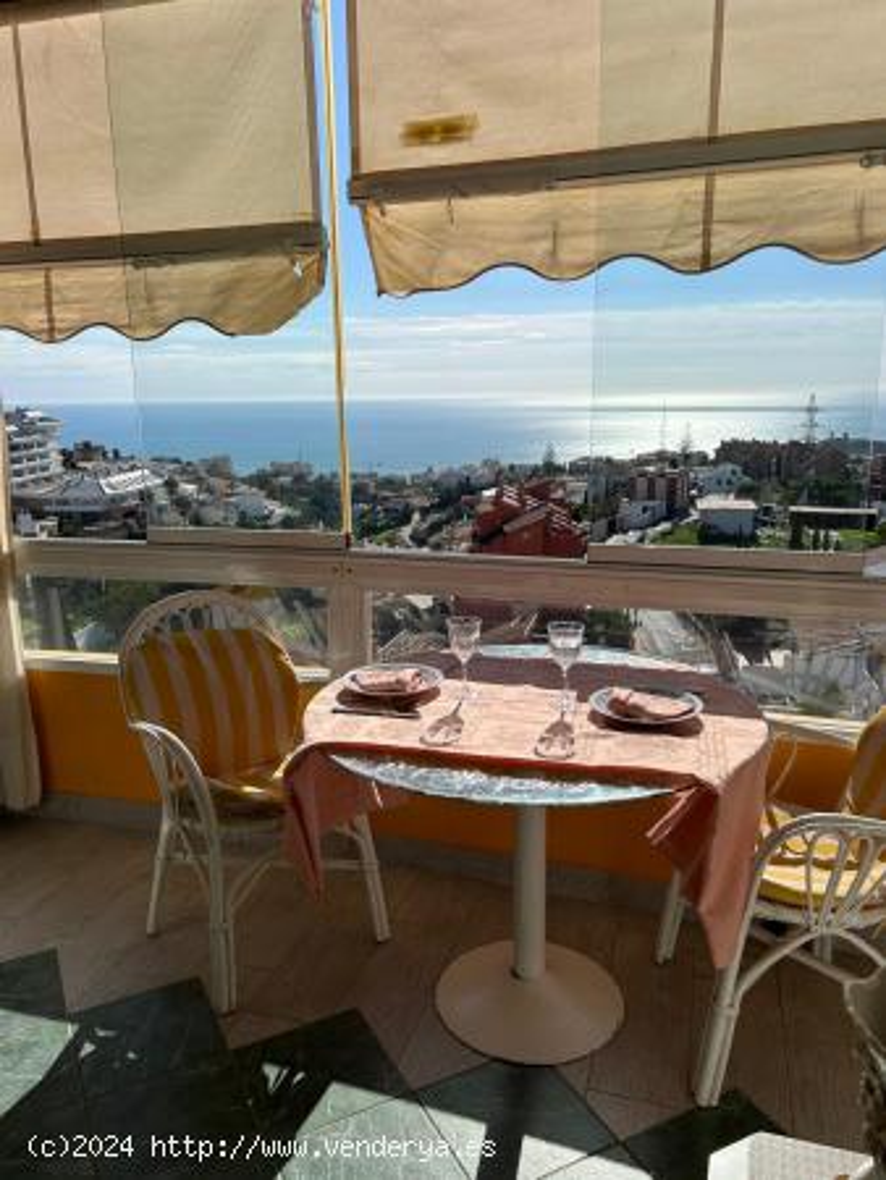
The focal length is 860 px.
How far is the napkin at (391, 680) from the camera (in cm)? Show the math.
Edges: (352, 682), (422, 678)
True span ~ 16.5 cm
Span in the image = sqrt((422 - 352)**2 + (682 - 678)**2) = 70 px
Depth = focal length * true span / span in the image = 860 * 16.5 / 70 = 202.7 cm
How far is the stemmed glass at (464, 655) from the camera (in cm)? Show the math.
Edges: (461, 615), (461, 702)
True span ~ 19.8 cm
Span in the image = 702 - 615 = 87 px
Depth = focal length * true span / span in the image = 860 * 19.8 / 87 = 195.7 cm
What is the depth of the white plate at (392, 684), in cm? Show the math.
Edges: (343, 682), (442, 682)
True span ~ 23.2 cm
Span in the image = 442 - 343 = 99 px
Depth = focal length * true span / span in the image = 860 * 23.2 / 99 = 201.5 cm
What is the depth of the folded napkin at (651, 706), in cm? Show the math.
Edges: (608, 700), (692, 714)
True span ~ 18.3 cm
Span in the image = sqrt((692 - 608)**2 + (714 - 700)**2) = 85 px
Depth = focal length * true span / span in the image = 860 * 18.3 / 85 = 185.2 cm
